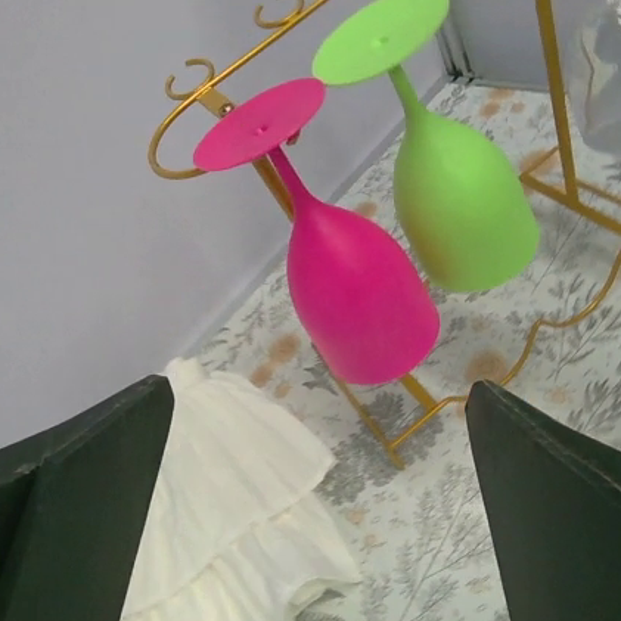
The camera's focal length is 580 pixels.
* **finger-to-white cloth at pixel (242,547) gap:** 0.378 m
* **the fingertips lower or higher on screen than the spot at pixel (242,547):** higher
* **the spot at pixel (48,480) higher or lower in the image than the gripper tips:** lower
